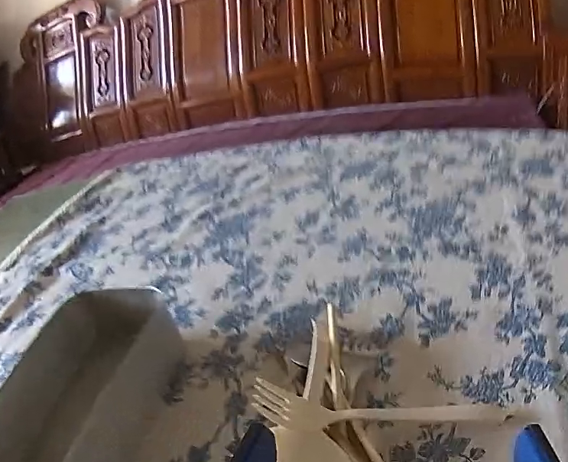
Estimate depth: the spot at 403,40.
Close to 1257 millimetres.
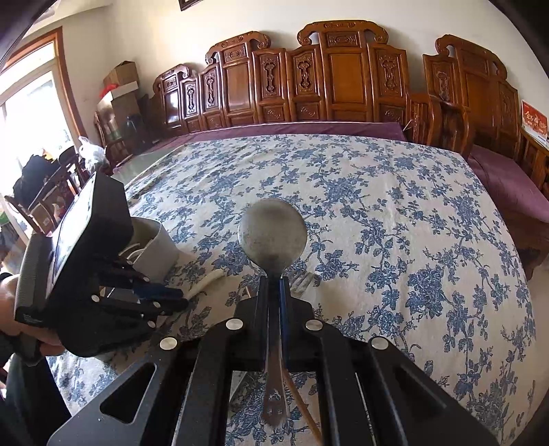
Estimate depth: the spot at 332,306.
Close to 191 millimetres.
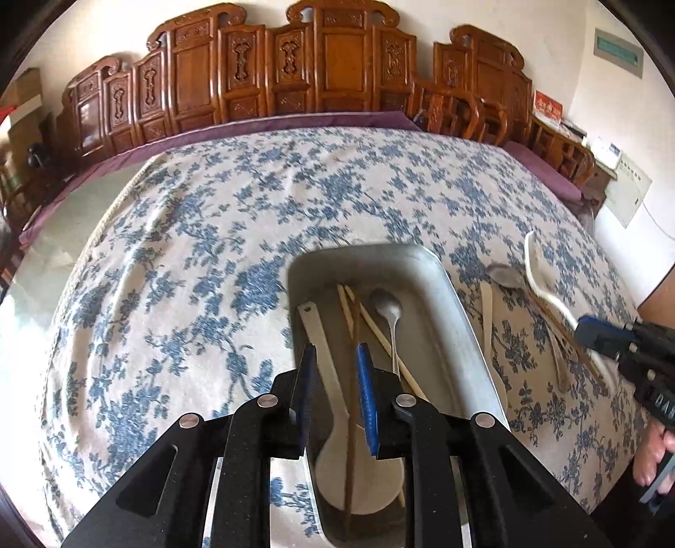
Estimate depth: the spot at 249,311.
Close to 226 millimetres.
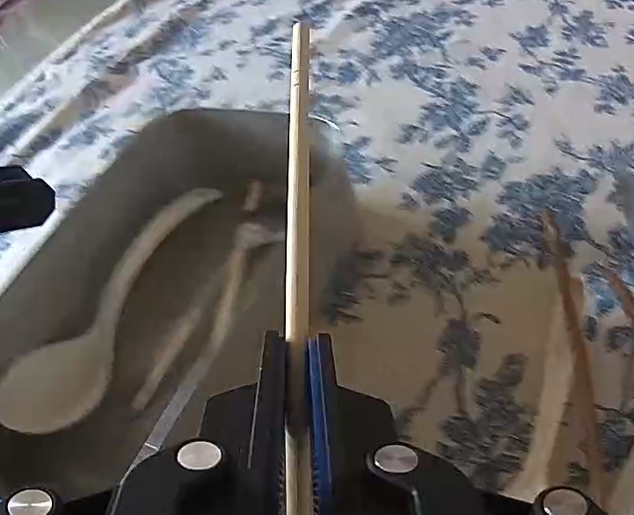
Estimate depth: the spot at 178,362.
Close to 242 millimetres.
